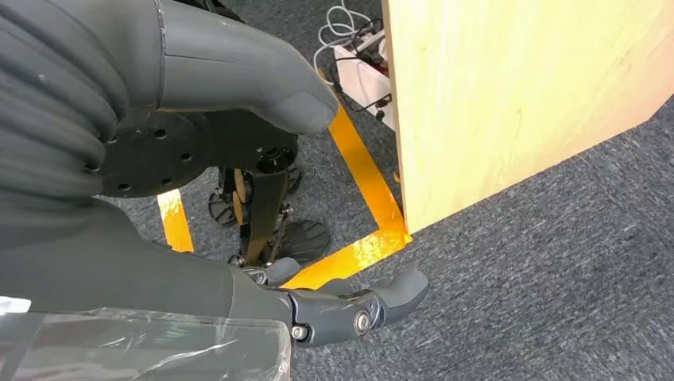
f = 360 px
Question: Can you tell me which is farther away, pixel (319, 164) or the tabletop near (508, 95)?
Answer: Pixel (319, 164)

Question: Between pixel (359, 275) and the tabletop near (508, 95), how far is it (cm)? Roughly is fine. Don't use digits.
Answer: Forty-seven centimetres

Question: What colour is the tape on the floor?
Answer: orange-yellow

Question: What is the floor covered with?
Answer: The floor is covered with speckled dark grey carpet.

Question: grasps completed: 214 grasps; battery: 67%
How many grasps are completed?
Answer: 214 grasps

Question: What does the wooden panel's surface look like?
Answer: smooth, with faint wood grain

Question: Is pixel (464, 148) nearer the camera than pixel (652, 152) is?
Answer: Yes

